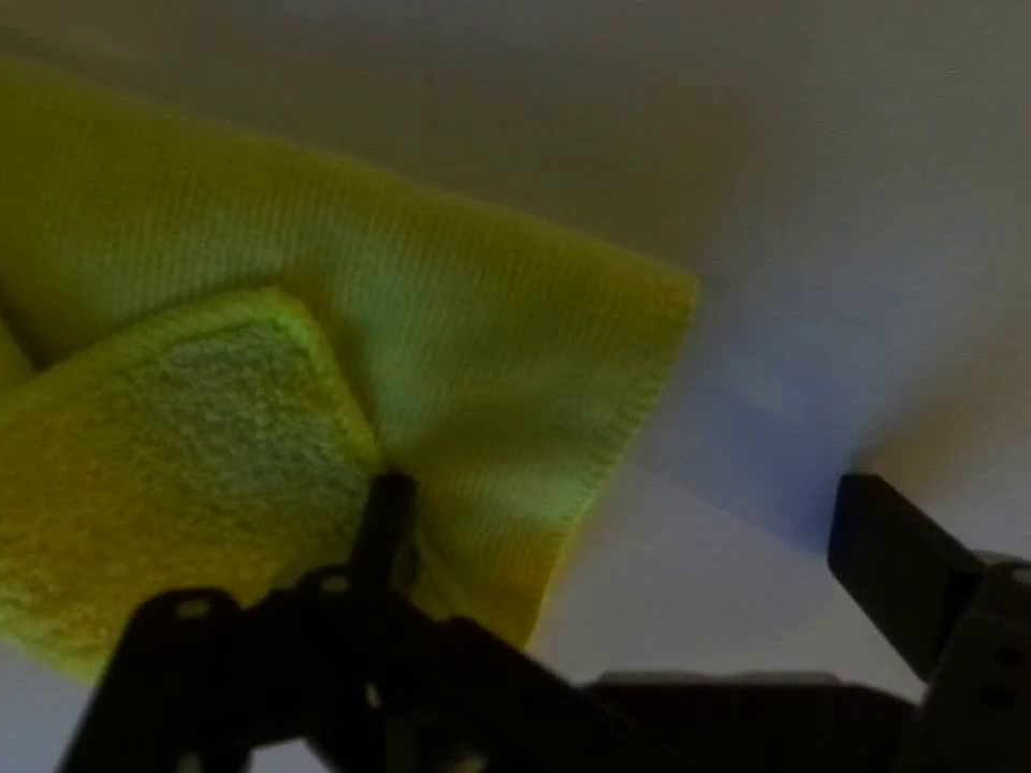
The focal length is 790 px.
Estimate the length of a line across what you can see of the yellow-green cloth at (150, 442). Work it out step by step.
Real size: about 10.9 cm
Opposite edges: (79, 677), (246, 132)
Apparent size = sqrt((246 - 79)^2 + (677 - 132)^2) = 570 px
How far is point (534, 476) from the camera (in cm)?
14.7
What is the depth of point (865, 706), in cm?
9.1
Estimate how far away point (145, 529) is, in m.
0.149
